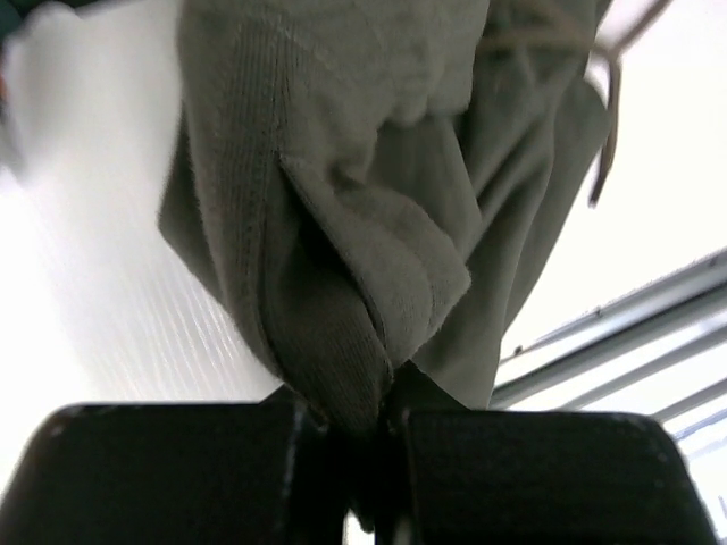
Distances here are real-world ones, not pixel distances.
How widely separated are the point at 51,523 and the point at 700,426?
0.320 metres

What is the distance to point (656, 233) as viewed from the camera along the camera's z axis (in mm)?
249

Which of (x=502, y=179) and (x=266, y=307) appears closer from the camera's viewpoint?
(x=266, y=307)

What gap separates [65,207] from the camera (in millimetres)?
215

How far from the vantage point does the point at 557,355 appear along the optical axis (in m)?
0.246

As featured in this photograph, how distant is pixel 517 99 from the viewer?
0.721 feet

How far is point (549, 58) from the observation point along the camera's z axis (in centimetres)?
22.4

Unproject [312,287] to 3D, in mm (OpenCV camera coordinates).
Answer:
(-12, 4, 98)

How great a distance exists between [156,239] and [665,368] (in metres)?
0.287

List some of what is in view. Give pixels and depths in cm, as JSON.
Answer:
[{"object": "cloth", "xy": [340, 273], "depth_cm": 10.2}]

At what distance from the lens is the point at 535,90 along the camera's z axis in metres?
0.222

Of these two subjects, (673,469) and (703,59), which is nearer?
(673,469)

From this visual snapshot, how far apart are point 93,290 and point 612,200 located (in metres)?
0.277

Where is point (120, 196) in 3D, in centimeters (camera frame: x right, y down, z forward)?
(-12.1, -3.5, 21.8)

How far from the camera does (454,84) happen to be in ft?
0.683

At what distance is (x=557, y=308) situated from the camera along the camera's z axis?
0.244 metres

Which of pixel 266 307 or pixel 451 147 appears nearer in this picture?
pixel 266 307

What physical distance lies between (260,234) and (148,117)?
15.8 cm
